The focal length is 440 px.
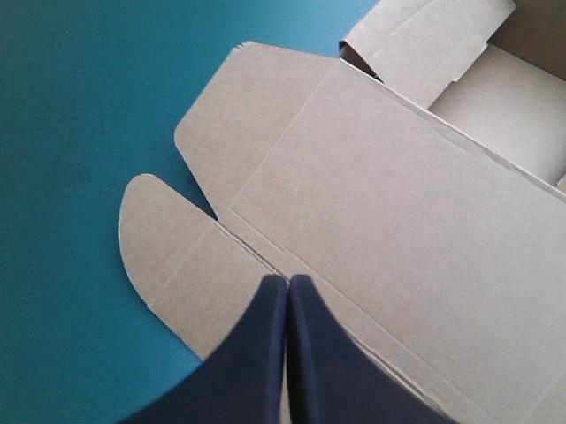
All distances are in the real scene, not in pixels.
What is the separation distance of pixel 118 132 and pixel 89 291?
0.17 meters

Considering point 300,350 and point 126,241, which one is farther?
point 126,241

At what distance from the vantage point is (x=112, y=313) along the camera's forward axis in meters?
0.40

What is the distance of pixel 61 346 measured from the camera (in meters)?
0.39

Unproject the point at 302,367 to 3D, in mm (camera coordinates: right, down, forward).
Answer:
(4, 31, 77)

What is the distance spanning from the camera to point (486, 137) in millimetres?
450

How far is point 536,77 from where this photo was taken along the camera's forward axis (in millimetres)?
475

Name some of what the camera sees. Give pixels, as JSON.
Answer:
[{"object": "box", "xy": [380, 203]}]

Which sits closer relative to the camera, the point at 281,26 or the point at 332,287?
the point at 332,287

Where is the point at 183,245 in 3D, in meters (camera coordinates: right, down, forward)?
(-0.090, 0.049, 0.401)

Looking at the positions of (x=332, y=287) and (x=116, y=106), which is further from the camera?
(x=116, y=106)

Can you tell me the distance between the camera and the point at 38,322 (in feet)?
1.30

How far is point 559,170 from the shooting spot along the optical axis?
0.43 m

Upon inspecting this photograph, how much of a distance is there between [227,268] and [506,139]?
307 mm

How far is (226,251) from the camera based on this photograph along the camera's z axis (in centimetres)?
39.2

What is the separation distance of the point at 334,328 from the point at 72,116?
476mm

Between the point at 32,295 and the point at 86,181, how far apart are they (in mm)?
119

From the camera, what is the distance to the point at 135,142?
0.47 m
